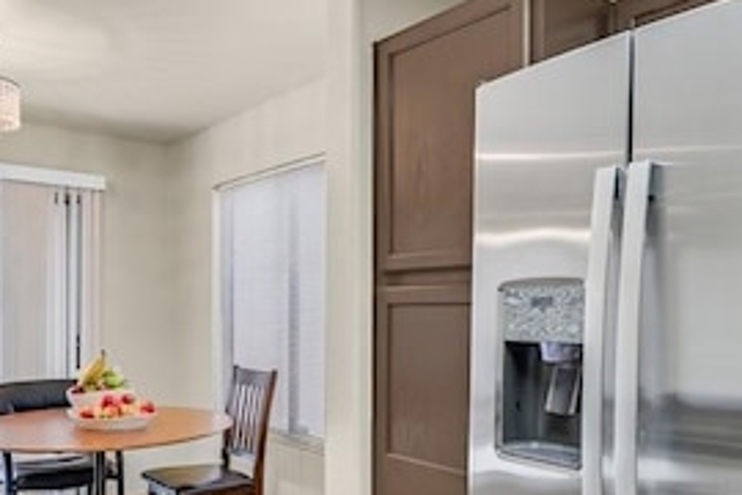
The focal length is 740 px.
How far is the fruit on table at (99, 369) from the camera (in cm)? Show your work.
Edges: (73, 381), (126, 381)
Physical span ~ 25.9 cm
Apparent span = 126 - 73 = 53 px
Depth = focal length * physical span / apparent span = 740 * 25.9 / 53 = 361.6 cm
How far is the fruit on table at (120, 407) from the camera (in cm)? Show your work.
Edges: (74, 410), (153, 402)
Physical span ~ 35.7 cm
Apparent span = sqrt((153 - 74)**2 + (410 - 402)**2) = 79 px
Depth = focal length * physical span / apparent span = 740 * 35.7 / 79 = 334.4 cm
